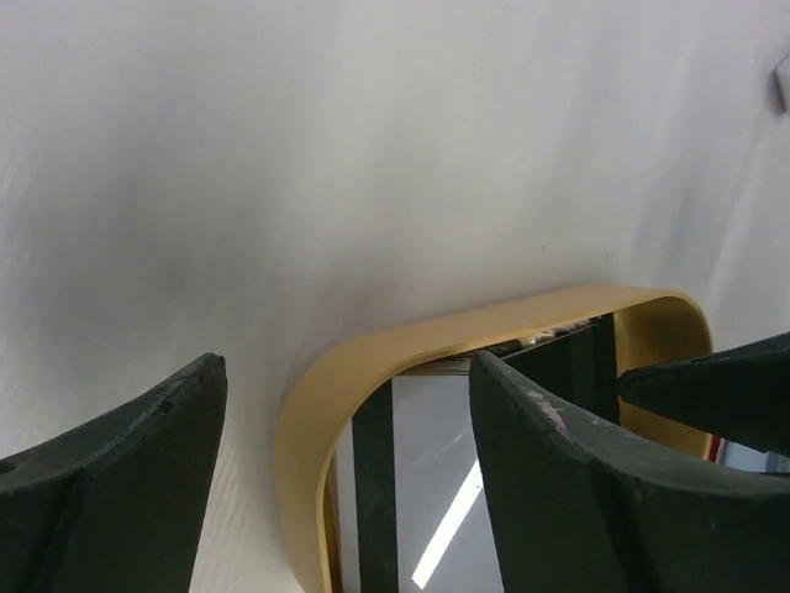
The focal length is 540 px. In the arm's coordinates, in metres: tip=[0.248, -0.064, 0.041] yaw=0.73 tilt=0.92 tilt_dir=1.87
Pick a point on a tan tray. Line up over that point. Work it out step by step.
Tan tray: at (658, 320)
Going straight down, the gripper lands at: (297, 347)
Error right in the picture ≈ 0.164 m
Error up in the picture ≈ 0.001 m
Picture right, in the arm's axes = (cos(yaw), sin(yaw)) = (cos(0.73), sin(0.73)) = (0.745, 0.667)
Picture up, in the arm's axes = (-sin(yaw), cos(yaw)) = (-0.667, 0.745)
Move = error right × picture right + error up × picture up = 0.164 × (0.745, 0.667) + 0.001 × (-0.667, 0.745) = (0.122, 0.110) m
Target = tip + move = (0.248, -0.064) + (0.122, 0.110) = (0.370, 0.046) m
Distance to move = √(0.122² + 0.110²) = 0.164 m
Lined up already (within 0.02 m)? 0.164 ≥ 0.02, so no
